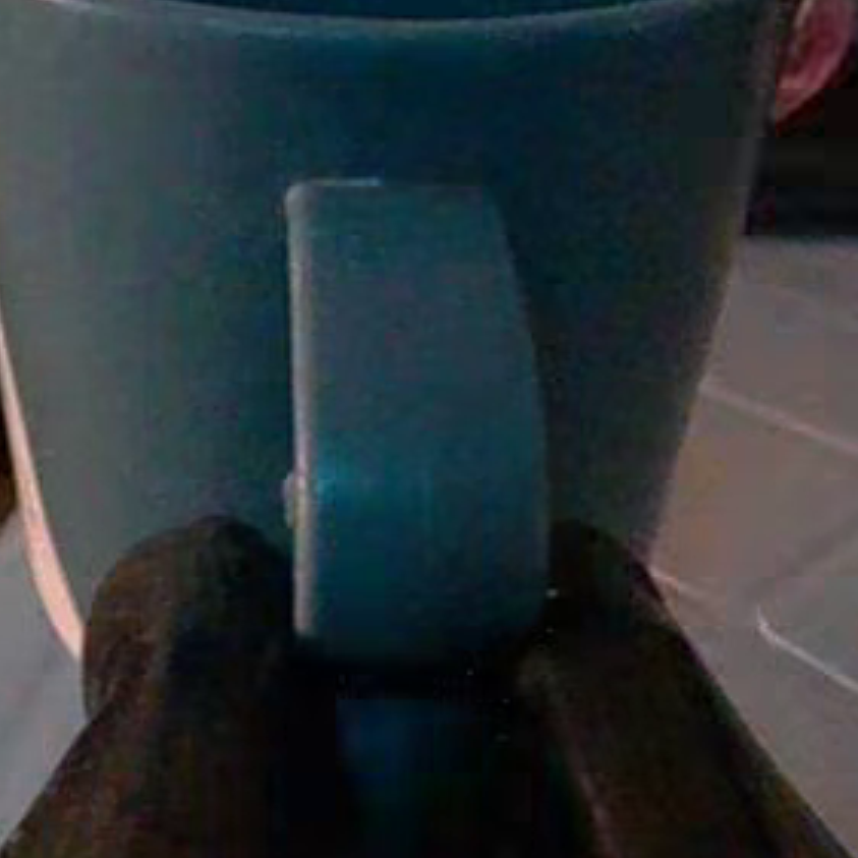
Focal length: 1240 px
How long is the handle seen at x=419, y=505, as best you can tell (centimeters)? Use a full sentence. The estimate for the length of the handle seen at x=419, y=505 is 3.2cm.
Judging by the image, how wide do you think the handle seen at x=419, y=505 is (centimeters)? Use a full sentence. From the image, the width of the handle seen at x=419, y=505 is estimated at 1.5cm.
Depth of the handle seen at x=419, y=505 from the viewer (centimeters)? Use a full sentence. The distance between the lens and the handle seen at x=419, y=505 is 7.2cm.
